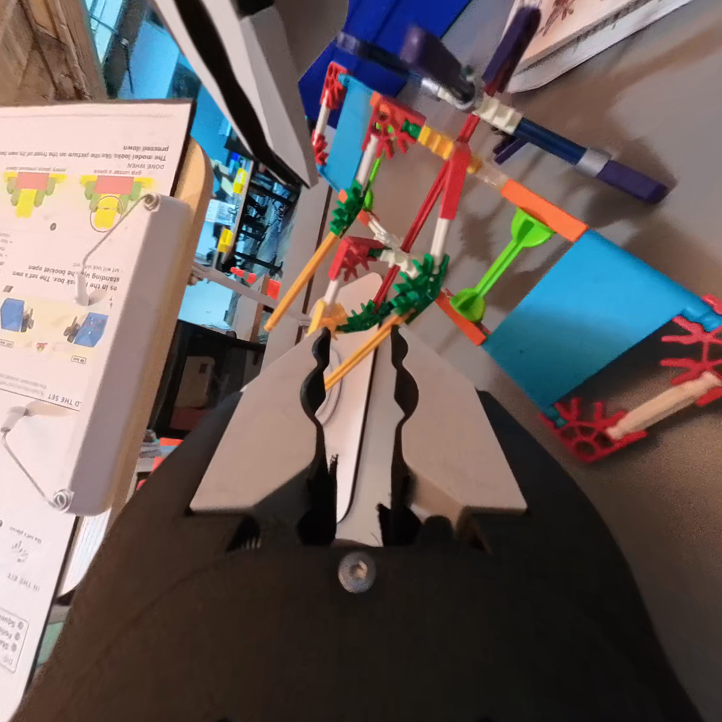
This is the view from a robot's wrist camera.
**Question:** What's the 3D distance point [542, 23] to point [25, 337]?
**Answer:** around 393 millimetres

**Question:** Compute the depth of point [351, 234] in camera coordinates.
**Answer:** around 356 millimetres

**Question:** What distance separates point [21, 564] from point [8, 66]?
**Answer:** around 6325 millimetres

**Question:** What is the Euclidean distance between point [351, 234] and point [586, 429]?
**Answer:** around 311 millimetres

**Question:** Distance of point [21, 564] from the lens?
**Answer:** around 199 millimetres

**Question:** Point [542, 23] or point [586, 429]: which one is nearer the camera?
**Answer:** point [586, 429]

